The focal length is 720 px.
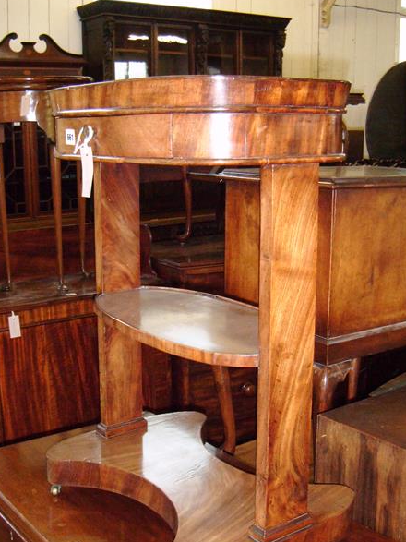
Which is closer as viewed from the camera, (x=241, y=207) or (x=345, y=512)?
(x=345, y=512)

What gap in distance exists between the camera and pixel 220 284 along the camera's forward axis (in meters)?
2.87

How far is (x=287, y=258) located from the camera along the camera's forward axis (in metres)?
1.08

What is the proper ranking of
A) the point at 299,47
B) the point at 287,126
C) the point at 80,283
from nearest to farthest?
1. the point at 287,126
2. the point at 80,283
3. the point at 299,47

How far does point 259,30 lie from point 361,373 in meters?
3.70

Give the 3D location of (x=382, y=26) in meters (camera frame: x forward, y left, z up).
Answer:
(6.99, -1.73, 2.36)

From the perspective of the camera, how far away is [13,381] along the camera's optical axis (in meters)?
2.22

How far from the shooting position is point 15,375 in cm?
222

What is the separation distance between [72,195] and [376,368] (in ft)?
8.56

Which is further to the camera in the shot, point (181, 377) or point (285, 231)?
point (181, 377)

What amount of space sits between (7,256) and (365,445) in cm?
152

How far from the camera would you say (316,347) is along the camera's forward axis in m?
1.59

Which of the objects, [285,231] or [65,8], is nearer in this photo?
[285,231]

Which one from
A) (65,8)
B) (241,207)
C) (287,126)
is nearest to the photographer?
(287,126)

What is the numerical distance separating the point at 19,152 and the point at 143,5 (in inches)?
49.5

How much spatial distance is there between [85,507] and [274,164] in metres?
0.83

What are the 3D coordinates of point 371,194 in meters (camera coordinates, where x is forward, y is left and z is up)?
(1.58, -0.37, 0.17)

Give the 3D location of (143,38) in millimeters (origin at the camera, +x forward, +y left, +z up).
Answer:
(4738, 387, 1514)

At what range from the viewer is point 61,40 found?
484cm

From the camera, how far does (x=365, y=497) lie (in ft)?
4.72

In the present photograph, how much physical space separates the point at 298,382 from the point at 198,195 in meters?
3.91

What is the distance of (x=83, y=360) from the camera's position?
2354 millimetres

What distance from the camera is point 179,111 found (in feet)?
3.32
